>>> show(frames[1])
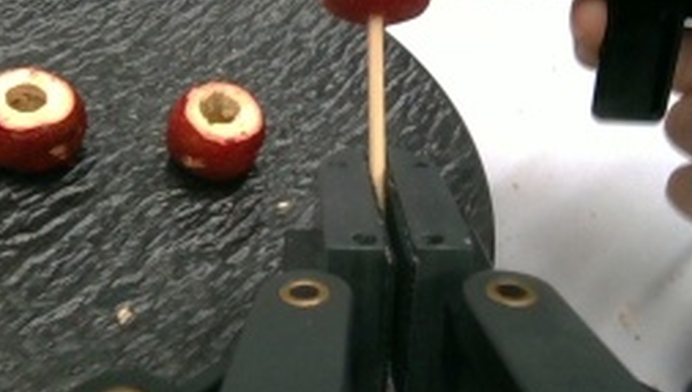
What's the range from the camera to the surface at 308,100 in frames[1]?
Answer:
0.218 meters
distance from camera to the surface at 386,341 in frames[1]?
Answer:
0.084 meters
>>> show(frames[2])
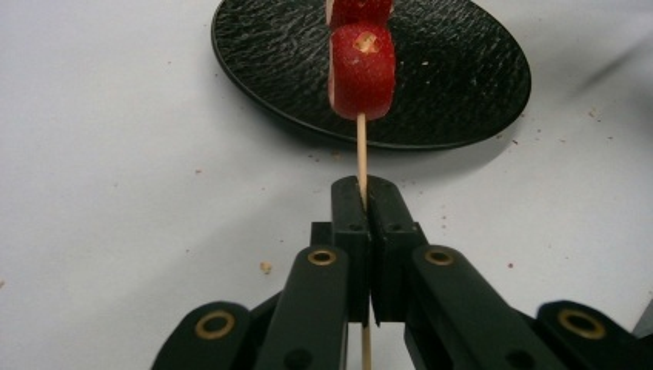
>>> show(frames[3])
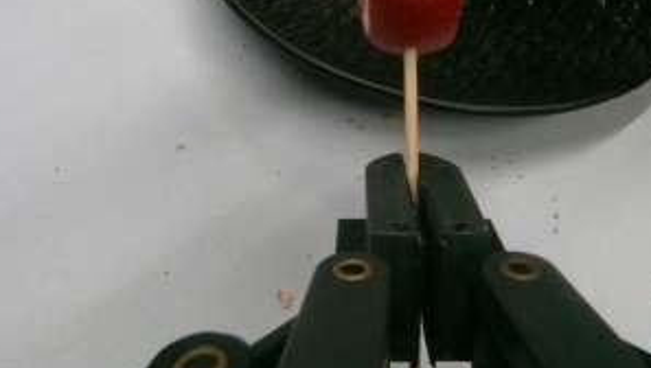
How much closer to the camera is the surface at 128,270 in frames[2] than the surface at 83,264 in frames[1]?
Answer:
0.025 meters
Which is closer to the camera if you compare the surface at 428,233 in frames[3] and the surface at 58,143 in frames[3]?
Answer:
the surface at 428,233 in frames[3]
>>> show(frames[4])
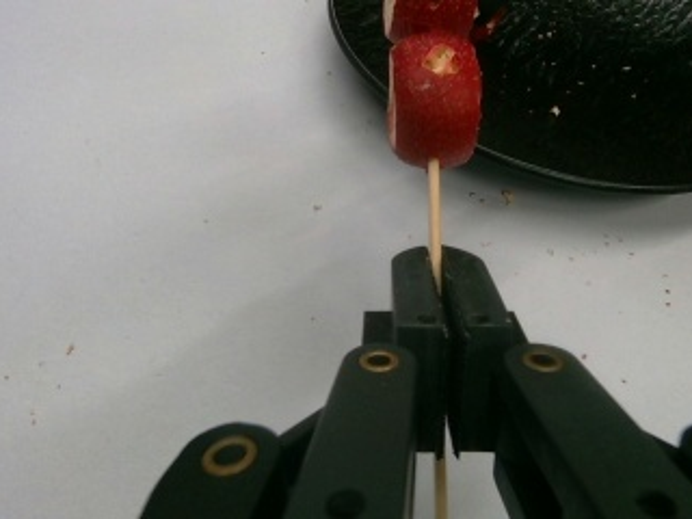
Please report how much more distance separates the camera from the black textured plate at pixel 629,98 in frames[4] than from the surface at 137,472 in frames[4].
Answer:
0.078 meters
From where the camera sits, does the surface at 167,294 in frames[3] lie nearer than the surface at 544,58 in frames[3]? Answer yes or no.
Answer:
yes
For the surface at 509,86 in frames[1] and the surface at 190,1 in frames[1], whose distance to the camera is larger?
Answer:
the surface at 509,86 in frames[1]
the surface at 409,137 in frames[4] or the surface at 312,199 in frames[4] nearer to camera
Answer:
the surface at 409,137 in frames[4]
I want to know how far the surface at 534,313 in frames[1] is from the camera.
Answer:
0.069 meters
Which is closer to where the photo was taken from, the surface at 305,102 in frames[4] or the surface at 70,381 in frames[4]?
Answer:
the surface at 70,381 in frames[4]
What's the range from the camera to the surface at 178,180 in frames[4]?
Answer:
0.171 meters
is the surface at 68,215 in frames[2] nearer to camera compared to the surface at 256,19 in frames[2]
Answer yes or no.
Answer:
yes
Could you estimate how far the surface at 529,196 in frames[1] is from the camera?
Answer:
0.236 meters
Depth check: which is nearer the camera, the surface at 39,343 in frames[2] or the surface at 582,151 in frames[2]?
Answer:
the surface at 39,343 in frames[2]
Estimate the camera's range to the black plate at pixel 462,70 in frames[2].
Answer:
0.227 meters
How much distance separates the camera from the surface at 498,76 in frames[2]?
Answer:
0.217 meters
